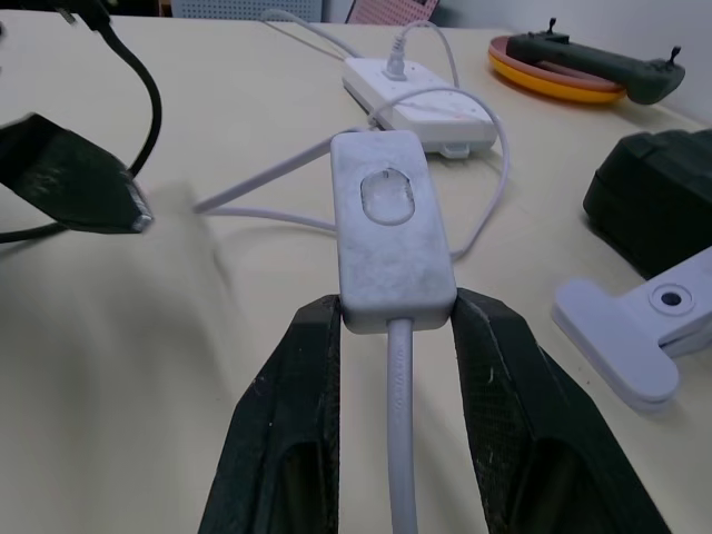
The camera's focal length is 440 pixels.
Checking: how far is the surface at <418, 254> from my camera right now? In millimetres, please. 100 mm
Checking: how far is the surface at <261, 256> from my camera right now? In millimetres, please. 250 mm
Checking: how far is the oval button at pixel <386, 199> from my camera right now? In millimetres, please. 105 mm
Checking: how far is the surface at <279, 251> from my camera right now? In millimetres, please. 255 mm
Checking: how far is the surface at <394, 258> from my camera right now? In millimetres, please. 100 mm
